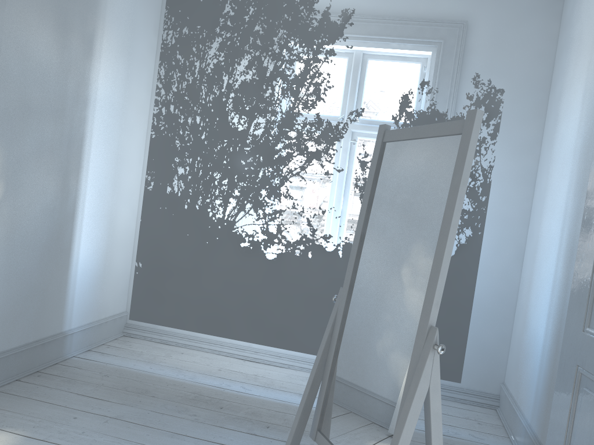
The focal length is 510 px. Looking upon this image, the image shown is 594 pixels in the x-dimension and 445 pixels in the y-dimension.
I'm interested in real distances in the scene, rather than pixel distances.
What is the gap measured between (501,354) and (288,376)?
1.44m

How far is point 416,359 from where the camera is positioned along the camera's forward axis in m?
1.40

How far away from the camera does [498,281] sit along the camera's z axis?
3.44 m

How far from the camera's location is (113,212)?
3.65 meters

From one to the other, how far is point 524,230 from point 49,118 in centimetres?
300

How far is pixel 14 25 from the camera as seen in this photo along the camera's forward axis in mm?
2549

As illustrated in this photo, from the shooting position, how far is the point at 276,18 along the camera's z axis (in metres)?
3.17

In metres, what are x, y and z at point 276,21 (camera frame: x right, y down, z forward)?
(-0.12, -1.30, 3.17)

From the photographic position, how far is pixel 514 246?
134 inches

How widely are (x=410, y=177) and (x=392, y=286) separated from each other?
13.7 inches

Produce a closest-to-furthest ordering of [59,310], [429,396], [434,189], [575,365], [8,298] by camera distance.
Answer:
[429,396], [434,189], [575,365], [8,298], [59,310]

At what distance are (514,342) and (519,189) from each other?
100cm

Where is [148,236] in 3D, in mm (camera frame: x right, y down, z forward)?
(-974, 31, 3380)

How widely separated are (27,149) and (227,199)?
45.1 inches

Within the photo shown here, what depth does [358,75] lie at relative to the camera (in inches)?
144

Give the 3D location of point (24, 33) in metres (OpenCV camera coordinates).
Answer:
(-1.39, -1.01, 2.62)

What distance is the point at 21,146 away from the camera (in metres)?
2.71

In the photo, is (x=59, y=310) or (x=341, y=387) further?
(x=59, y=310)

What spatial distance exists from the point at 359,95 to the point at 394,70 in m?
0.30

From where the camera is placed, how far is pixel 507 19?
3.39 meters

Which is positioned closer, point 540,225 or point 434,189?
point 434,189

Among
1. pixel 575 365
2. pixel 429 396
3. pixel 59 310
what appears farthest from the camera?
pixel 59 310

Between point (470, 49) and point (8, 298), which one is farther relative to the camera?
point (470, 49)
